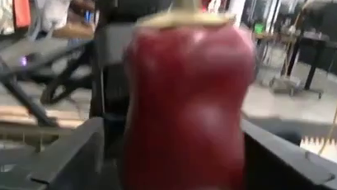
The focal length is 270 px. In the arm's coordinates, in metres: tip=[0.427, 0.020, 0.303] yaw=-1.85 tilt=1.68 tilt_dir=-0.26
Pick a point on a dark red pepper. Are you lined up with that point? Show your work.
Dark red pepper: pixel (186, 99)
Going straight down, the gripper lands at: (166, 131)
Gap right in the picture ~ -0.001 m
Gap up in the picture ~ -0.027 m (as if seen from straight overhead; perspective puts the point's pixel above the landing spot)
Picture right, in the arm's axes = (cos(yaw), sin(yaw)) = (cos(-1.85), sin(-1.85)) = (-0.276, -0.961)
Picture up, in the arm's axes = (-sin(yaw), cos(yaw)) = (0.961, -0.276)
Move = gap right * picture right + gap up * picture up = -0.001 * (-0.276, -0.961) + (-0.027) * (0.961, -0.276) = (-0.026, 0.008) m
Target = tip + move = (0.427, 0.020) + (-0.026, 0.008) = (0.401, 0.028) m
Distance to move = sqrt((-0.026)**2 + 0.008**2) = 0.027 m
Lined up (within 0.02 m)? 0.027 >= 0.02, so no
